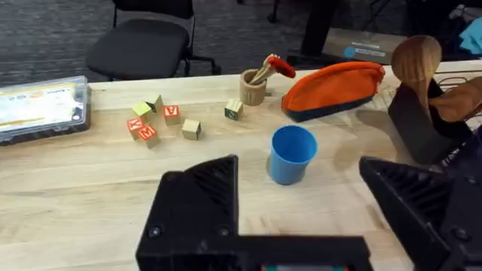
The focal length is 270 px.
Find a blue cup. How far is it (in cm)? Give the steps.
Location: (292, 153)
Edges: (288, 185), (297, 125)
Span in pixels = √((297 - 288)² + (185 - 125)²) = 61 px
True span ≈ 11.4 cm
Distance from the camera = focal length × true span / span in pixels = 270 × 11.4 / 61 = 50.5 cm
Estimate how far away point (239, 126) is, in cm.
59.6
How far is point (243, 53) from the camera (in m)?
2.07
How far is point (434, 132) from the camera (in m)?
0.46
